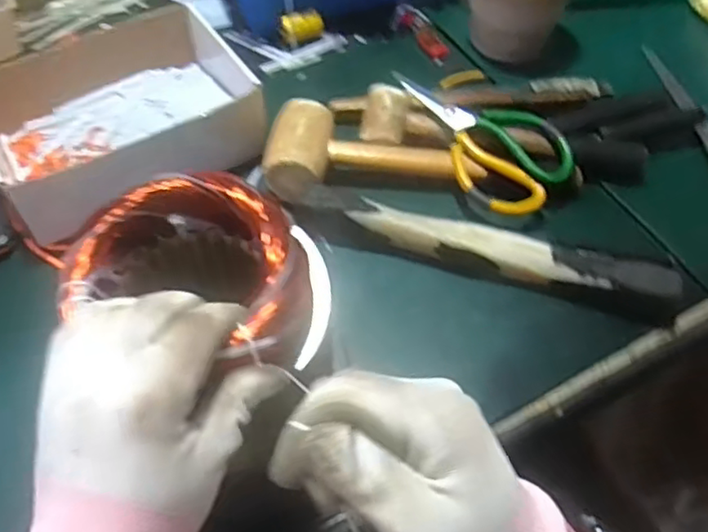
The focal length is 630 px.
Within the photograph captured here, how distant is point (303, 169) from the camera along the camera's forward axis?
0.57 meters

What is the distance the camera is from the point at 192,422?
11.59 inches

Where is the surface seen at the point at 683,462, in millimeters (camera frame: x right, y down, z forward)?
(545, 326, 1053)

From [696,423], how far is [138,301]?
1.02 meters

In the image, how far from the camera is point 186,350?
0.934ft

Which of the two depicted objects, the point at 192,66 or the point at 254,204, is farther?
the point at 192,66

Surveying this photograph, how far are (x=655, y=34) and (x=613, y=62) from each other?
0.571 feet

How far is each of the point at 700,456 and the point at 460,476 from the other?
979 millimetres

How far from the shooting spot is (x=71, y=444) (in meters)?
0.27

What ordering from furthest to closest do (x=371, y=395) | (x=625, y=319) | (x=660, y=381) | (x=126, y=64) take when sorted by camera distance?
(x=660, y=381) > (x=126, y=64) > (x=625, y=319) > (x=371, y=395)

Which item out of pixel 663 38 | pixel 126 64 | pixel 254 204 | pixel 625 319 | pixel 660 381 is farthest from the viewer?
pixel 660 381

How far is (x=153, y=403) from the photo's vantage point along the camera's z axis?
0.879ft

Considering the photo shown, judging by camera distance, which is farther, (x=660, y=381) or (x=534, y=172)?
(x=660, y=381)

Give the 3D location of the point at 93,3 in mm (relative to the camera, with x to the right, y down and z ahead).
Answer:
(-341, -342, 829)

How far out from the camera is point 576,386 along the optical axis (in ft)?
1.59

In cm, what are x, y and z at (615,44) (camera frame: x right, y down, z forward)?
(27.8, -23.6, 68.3)

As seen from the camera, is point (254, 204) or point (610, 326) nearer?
point (254, 204)

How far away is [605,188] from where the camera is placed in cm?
60.9

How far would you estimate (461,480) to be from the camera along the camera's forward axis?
0.782 feet

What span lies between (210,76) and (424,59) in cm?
24.3

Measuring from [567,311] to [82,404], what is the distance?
0.39 m

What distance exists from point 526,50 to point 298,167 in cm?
34.1

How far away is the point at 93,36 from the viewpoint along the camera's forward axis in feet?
2.23
